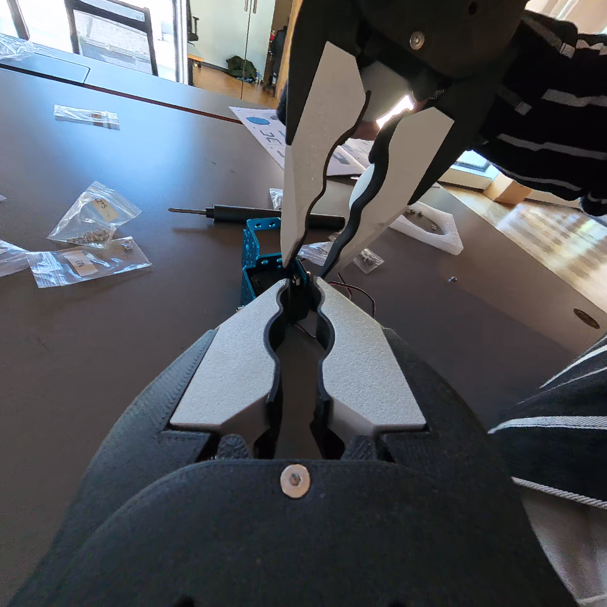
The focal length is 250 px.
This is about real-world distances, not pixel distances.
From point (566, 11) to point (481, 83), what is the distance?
5.821 metres

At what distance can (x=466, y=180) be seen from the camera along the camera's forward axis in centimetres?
482.7

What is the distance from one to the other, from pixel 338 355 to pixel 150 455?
56 mm

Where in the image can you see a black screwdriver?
[262, 213]

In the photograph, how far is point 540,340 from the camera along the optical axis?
11.44 inches

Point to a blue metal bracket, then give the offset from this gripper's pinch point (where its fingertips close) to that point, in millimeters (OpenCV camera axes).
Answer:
(252,249), offset (-33, -21, 13)

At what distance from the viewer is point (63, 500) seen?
4.08 inches

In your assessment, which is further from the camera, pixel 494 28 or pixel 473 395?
pixel 473 395

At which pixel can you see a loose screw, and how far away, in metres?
(452, 279), 0.322 metres

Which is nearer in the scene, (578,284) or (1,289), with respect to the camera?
(1,289)

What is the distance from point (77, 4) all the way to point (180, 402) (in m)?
2.606

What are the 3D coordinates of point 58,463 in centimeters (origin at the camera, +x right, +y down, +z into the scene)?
(-10.6, 6.9, 11.0)

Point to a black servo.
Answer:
(297,303)

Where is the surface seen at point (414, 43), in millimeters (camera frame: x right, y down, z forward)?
(45, -106, 104)

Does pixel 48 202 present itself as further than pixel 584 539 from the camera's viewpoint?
Yes

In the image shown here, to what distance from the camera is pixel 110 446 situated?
0.060m

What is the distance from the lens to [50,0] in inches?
81.91

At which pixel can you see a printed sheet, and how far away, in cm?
(262, 127), 49.6 cm

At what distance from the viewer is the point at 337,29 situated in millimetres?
103

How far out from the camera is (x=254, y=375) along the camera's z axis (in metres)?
0.077

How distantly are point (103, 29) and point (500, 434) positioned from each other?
2699 millimetres

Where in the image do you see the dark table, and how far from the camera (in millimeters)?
[164, 164], 301 millimeters

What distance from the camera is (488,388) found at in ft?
0.709
